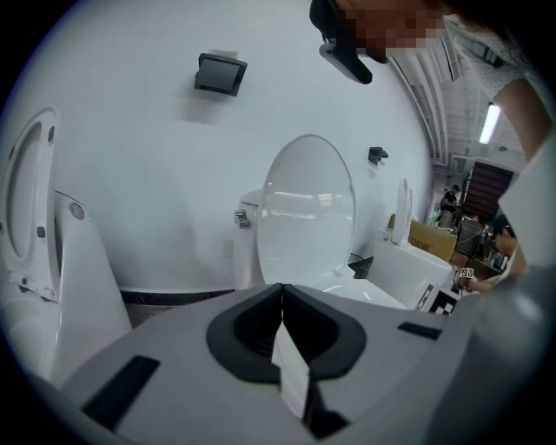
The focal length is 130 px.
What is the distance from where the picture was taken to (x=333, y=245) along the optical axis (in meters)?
0.403

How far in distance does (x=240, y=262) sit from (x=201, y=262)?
33.8 centimetres

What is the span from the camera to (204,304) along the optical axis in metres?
0.063

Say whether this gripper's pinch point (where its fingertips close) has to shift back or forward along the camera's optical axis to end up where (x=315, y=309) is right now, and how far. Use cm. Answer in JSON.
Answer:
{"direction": "back", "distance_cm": 4.7}

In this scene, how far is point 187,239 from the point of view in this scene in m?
0.484

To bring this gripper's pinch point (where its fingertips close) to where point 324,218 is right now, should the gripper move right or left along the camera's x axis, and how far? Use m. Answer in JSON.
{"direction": "right", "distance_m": 0.124}

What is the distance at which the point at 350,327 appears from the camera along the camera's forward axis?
4.5 centimetres

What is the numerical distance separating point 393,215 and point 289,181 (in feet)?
5.676

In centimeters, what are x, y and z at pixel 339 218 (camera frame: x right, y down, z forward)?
(19.2, -0.9, 40.1)

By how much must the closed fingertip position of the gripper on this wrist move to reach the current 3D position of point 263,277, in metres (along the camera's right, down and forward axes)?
(-0.045, 0.078, 0.180)

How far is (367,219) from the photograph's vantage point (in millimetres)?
1066

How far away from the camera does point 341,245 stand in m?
0.420

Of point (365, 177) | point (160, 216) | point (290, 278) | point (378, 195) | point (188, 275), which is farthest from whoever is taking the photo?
point (378, 195)

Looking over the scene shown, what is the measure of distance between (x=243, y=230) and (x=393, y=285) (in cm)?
122.8

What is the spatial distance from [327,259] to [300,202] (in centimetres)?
20.9

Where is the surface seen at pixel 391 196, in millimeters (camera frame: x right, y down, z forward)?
(1260, -276, 1206)

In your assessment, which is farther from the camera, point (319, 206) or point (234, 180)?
point (234, 180)

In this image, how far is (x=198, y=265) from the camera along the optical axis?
1.754ft

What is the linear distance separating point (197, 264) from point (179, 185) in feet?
1.163

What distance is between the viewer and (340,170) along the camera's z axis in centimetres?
38.4

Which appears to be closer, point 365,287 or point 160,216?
point 365,287

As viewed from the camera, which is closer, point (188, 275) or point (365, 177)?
point (188, 275)

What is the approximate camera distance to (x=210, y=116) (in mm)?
384

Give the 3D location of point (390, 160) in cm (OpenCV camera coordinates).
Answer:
(110.6, -60.9, 100.9)

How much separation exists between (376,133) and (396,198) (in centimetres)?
94.1

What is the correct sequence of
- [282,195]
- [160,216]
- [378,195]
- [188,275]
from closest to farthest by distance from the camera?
[282,195] < [160,216] < [188,275] < [378,195]

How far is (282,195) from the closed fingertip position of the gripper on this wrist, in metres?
0.222
